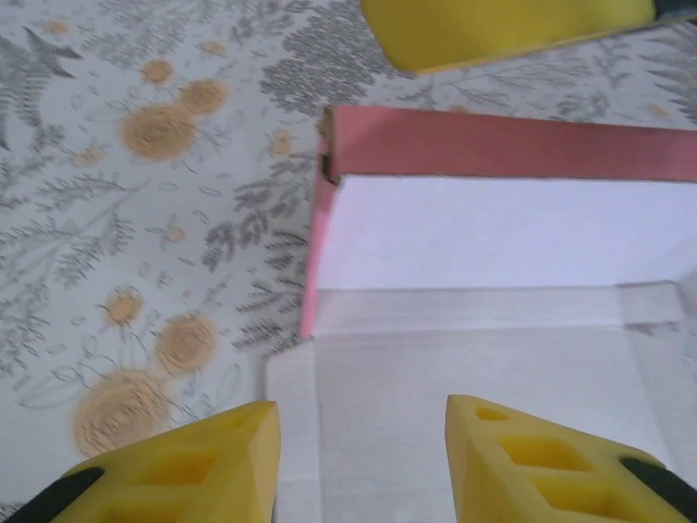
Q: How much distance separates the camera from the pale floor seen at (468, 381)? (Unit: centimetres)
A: Roughly 23 cm from the viewpoint.
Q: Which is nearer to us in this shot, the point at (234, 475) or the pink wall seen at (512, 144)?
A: The nearer one is the point at (234, 475).
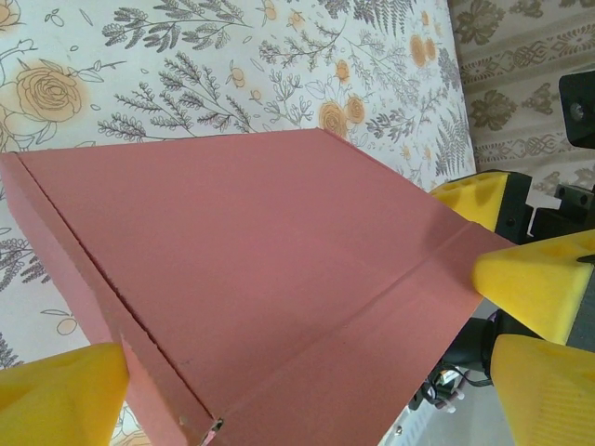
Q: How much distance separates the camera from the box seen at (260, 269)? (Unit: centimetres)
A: Roughly 12 cm from the viewpoint.
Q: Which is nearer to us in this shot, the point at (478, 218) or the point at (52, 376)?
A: The nearer one is the point at (52, 376).
